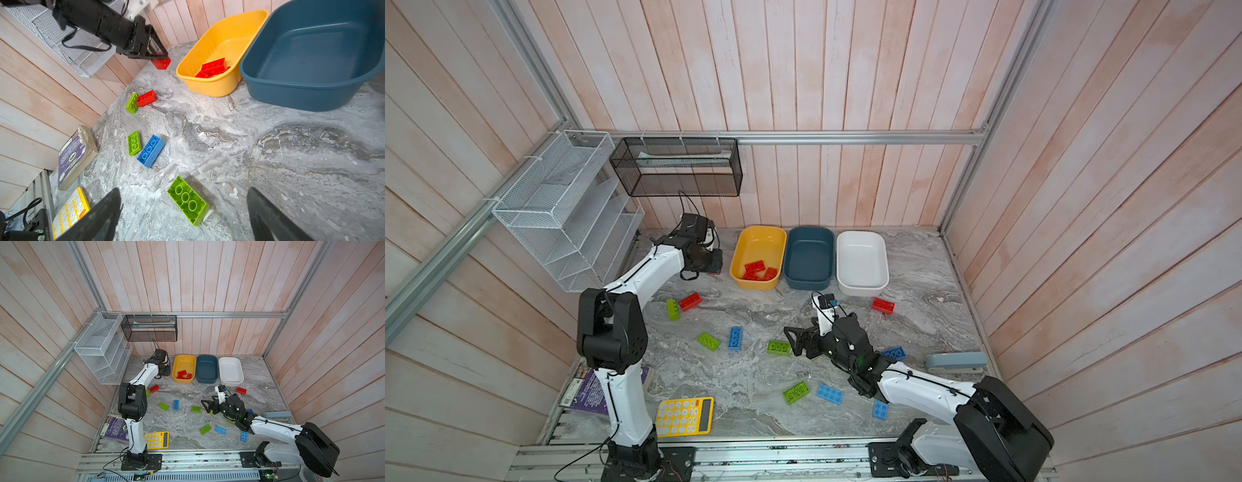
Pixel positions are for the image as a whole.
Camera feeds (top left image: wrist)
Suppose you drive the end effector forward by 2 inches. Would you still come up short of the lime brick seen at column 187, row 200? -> yes
